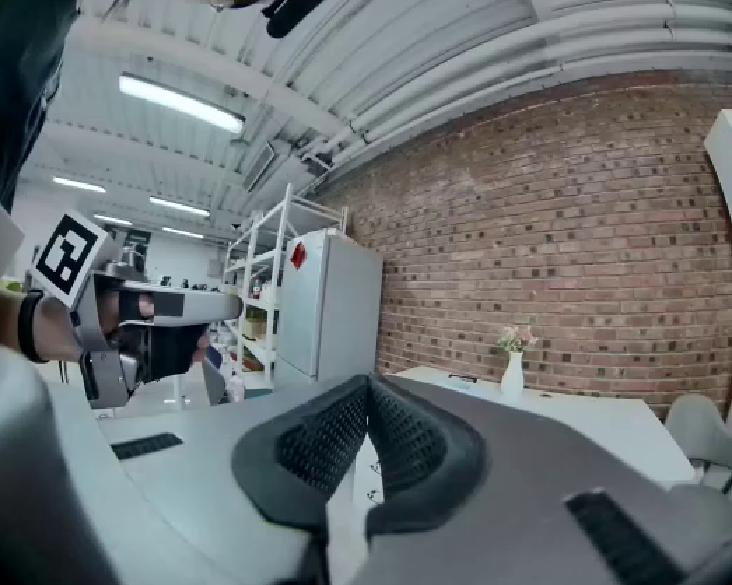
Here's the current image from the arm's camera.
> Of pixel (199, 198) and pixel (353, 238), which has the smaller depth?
pixel (353, 238)
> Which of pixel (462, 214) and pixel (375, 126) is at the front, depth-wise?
pixel (462, 214)
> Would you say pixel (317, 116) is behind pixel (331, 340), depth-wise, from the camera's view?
Yes
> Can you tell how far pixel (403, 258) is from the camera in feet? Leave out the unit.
5.2
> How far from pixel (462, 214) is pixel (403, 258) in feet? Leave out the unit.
1.7
